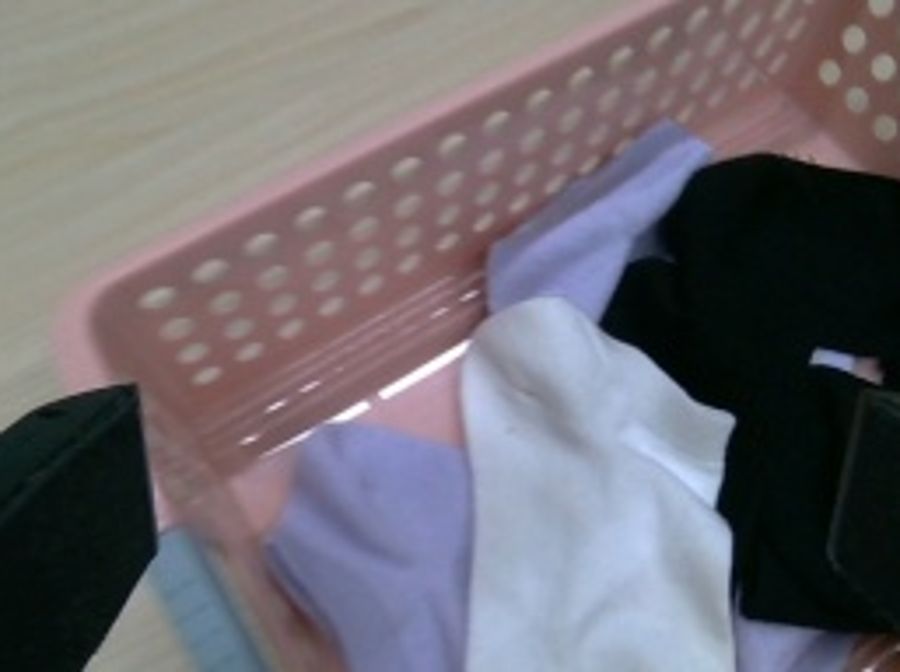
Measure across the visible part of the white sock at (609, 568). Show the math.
Physical size ≈ 7.5 cm
Edges: (474, 568), (730, 568)
Size in the image = 730 − 474 = 256 px
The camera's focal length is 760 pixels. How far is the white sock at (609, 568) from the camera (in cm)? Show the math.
Depth = focal length × physical size ÷ size in the image = 760 × 7.5 ÷ 256 = 22.3 cm
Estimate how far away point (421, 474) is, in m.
0.25
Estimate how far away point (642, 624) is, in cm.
22.3
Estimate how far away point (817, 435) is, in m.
0.24
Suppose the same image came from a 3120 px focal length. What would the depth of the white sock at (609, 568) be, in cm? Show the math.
Depth = focal length × physical size ÷ size in the image = 3120 × 7.5 ÷ 256 = 91.4 cm
